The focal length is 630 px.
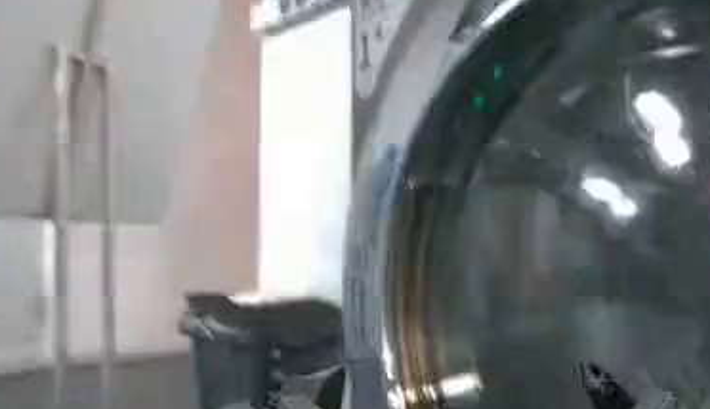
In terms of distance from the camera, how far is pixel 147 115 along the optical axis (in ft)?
5.652

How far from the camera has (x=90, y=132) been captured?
158.8 centimetres

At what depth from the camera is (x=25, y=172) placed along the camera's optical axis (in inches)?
58.70

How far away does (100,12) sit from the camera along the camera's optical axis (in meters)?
1.547

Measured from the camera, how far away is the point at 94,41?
1.551m

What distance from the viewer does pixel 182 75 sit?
70.32 inches

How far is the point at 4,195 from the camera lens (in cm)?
146.4

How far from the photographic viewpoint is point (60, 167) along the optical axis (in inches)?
58.77

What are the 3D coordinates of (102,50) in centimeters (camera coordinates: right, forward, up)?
(-59.2, 157.6, 36.2)

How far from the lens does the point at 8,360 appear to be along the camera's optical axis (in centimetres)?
331.0
